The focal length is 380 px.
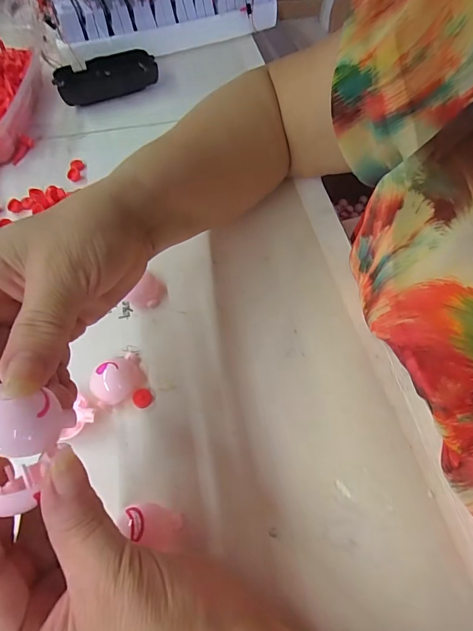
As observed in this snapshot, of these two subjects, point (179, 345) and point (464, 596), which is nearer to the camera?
point (464, 596)

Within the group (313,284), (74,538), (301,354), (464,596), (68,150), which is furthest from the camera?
(68,150)

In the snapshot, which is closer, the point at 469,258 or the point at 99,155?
the point at 469,258

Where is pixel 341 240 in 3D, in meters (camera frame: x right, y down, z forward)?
(0.092, -0.065, 0.333)

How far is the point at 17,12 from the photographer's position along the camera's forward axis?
1.537 feet

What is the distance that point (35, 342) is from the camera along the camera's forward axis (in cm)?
15.3

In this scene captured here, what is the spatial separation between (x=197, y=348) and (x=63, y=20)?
1.311 ft

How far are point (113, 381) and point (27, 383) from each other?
0.12 meters

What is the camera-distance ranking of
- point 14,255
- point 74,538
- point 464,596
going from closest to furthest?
point 74,538 → point 14,255 → point 464,596

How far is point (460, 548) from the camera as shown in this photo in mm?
214

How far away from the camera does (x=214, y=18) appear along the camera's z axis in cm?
46.9

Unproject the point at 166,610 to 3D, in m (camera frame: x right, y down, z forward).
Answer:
(-0.025, 0.108, 0.140)

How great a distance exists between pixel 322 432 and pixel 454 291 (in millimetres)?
117

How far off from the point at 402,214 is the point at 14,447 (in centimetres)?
24.2

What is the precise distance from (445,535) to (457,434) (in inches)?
2.26

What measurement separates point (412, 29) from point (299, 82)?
115mm

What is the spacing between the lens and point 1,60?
400mm

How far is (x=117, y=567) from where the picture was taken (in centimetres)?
14.0

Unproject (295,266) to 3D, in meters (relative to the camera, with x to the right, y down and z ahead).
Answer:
(0.049, -0.040, 0.315)

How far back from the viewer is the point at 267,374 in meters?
0.27

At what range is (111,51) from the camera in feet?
1.43

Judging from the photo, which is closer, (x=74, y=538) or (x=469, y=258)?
(x=74, y=538)

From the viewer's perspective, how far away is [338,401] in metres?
0.26
